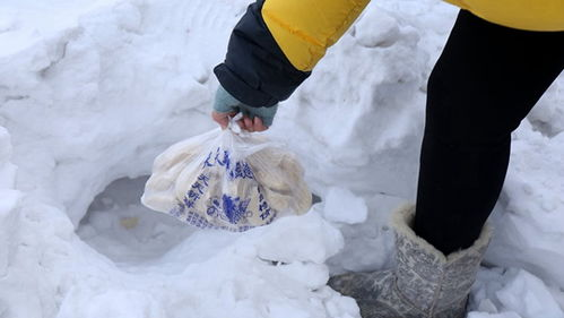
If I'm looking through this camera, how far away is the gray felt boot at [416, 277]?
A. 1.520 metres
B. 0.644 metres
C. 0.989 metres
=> A.
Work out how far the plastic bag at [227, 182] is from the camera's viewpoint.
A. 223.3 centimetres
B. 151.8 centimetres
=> B.
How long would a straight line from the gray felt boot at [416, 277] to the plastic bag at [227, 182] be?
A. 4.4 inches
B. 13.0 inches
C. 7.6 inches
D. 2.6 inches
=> B.
